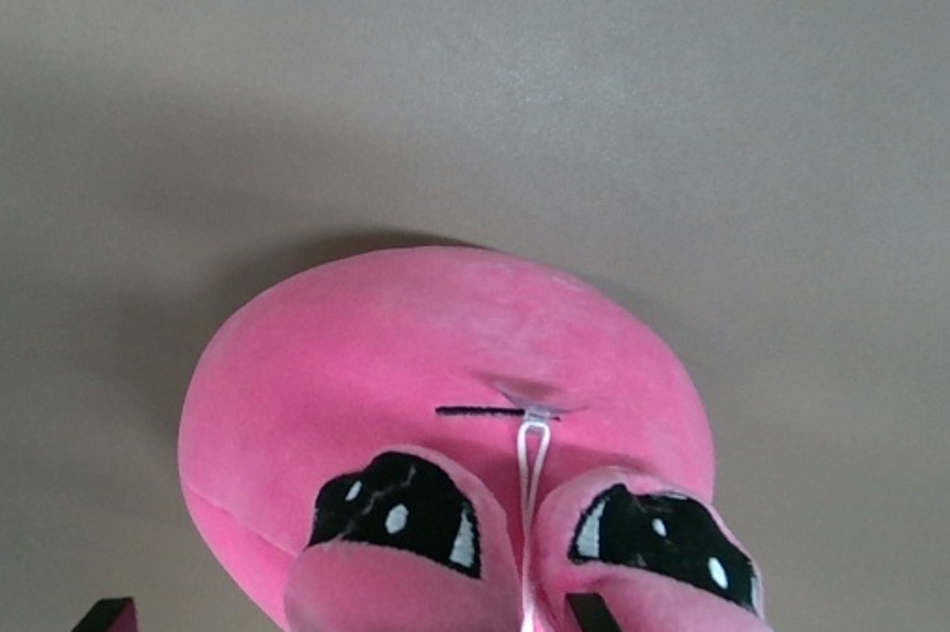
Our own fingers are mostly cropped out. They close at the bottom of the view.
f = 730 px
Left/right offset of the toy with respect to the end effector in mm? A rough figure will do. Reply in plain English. For the toy: 21 millimetres to the right.
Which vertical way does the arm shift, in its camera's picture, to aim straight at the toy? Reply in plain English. Head up to aim at the toy.
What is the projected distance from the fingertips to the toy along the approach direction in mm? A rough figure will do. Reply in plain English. 20 millimetres in the pointing direction.
